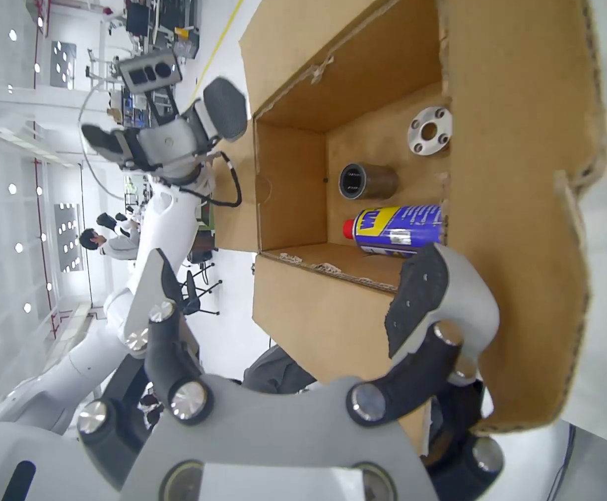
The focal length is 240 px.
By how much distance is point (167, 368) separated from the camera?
0.067 metres

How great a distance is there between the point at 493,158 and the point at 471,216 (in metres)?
0.033

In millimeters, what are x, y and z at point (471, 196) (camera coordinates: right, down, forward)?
(95, -30, 132)

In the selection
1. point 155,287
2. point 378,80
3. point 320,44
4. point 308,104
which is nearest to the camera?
point 155,287

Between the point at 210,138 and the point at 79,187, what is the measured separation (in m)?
7.355

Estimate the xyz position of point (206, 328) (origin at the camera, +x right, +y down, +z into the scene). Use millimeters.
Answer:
(-1611, 1292, 3882)

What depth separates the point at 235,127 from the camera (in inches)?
8.89

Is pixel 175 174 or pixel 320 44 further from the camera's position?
pixel 175 174

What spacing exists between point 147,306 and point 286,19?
340 millimetres

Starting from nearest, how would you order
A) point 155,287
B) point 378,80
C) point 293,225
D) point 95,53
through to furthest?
point 155,287 < point 378,80 < point 293,225 < point 95,53

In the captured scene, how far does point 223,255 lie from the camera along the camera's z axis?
3.246 m

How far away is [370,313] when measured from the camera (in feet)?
0.704

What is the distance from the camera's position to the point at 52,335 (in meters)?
4.709

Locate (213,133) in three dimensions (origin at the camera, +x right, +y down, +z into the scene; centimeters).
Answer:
(-9.5, -12.2, 23.4)

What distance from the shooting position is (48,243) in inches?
191.56

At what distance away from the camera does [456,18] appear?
4.60 inches

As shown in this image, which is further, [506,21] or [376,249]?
[376,249]

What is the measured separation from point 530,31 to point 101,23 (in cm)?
726.3

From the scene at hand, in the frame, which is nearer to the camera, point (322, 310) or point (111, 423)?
point (111, 423)

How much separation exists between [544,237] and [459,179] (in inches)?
2.09

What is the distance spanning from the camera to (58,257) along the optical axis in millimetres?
4989

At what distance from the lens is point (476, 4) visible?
0.345ft

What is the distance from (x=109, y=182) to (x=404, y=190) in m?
7.065
